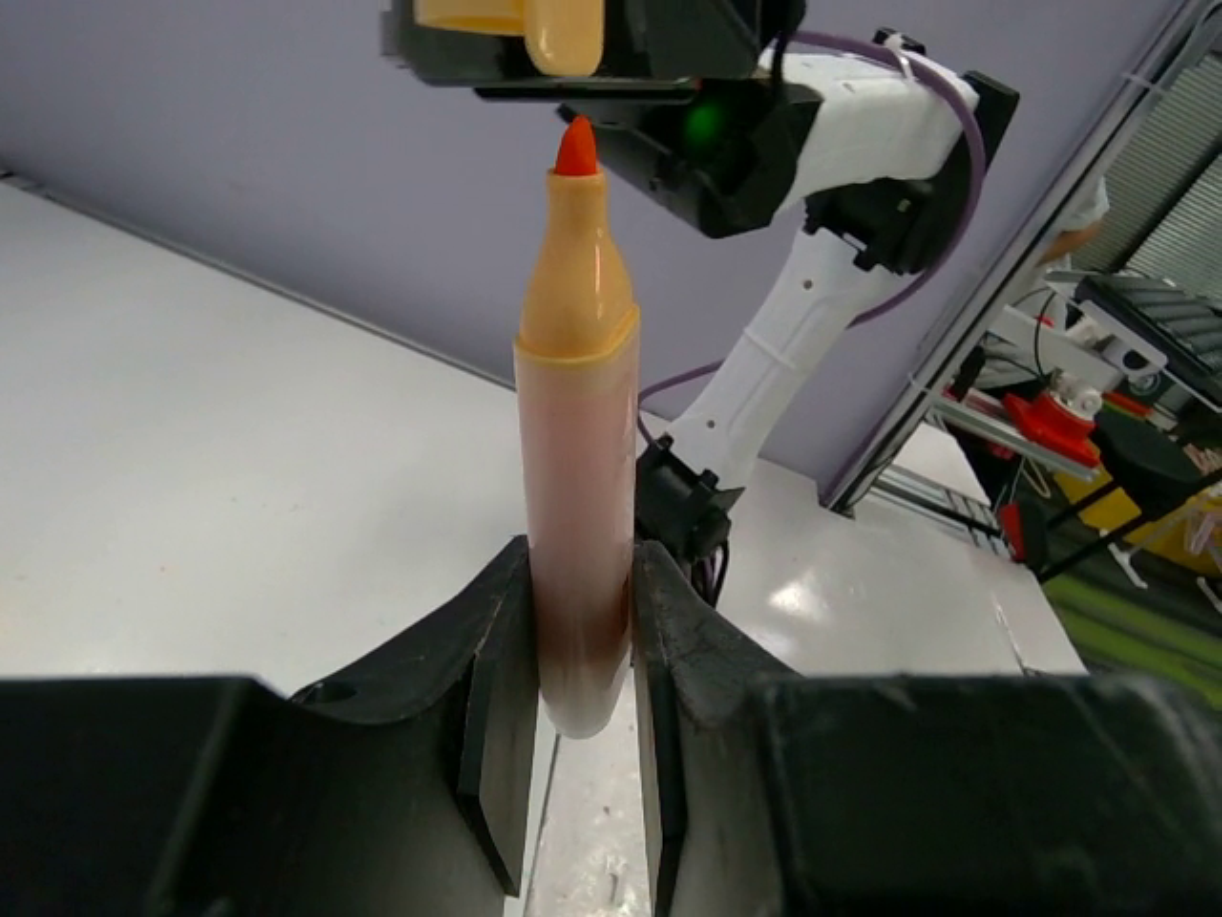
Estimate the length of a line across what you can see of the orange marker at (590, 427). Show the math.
Real span ≈ 1.7 cm
Edge pixels: (522, 427), (632, 427)
Span in the image = 632 - 522 = 110 px
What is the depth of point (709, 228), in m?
0.29
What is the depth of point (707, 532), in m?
0.58
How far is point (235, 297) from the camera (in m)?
0.77
